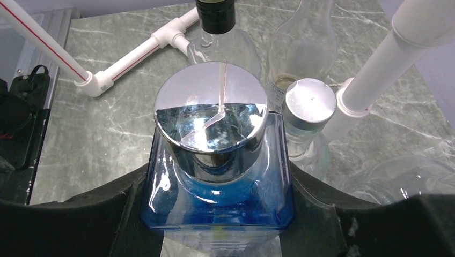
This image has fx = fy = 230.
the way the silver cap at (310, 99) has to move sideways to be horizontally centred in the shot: left.
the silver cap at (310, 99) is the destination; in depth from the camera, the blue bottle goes farther
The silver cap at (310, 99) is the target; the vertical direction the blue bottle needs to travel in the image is up.
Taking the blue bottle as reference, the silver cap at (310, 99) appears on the right side in the photo.
